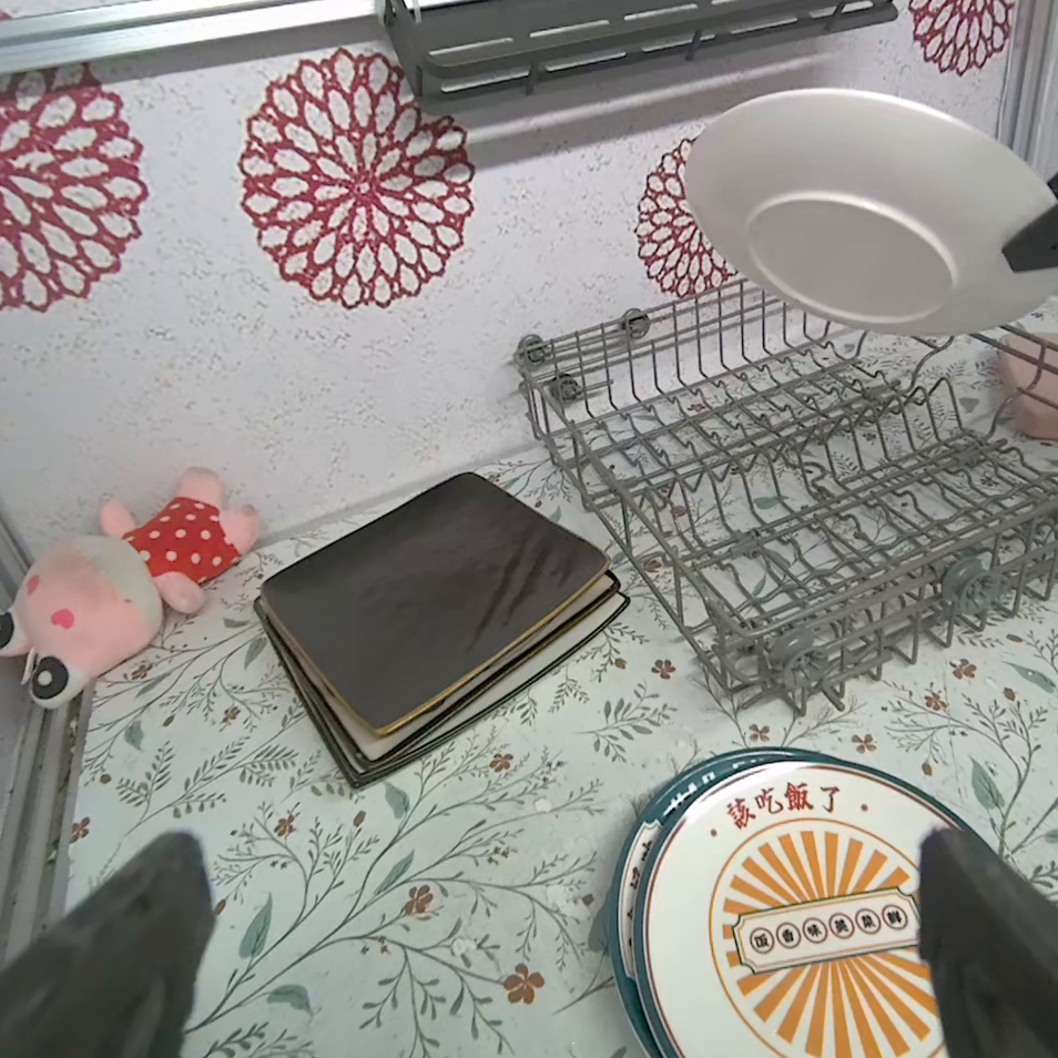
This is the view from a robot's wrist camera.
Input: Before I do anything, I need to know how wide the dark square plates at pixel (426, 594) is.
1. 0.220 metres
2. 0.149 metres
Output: 1
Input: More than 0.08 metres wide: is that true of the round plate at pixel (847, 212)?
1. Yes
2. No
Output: 1
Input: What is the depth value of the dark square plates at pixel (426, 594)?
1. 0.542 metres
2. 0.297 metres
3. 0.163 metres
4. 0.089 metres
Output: 1
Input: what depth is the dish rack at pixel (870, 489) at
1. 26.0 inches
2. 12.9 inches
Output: 1
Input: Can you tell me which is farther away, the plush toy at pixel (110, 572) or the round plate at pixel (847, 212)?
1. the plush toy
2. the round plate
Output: 1
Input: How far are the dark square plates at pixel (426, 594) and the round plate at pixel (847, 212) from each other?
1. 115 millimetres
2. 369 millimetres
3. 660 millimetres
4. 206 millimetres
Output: 2
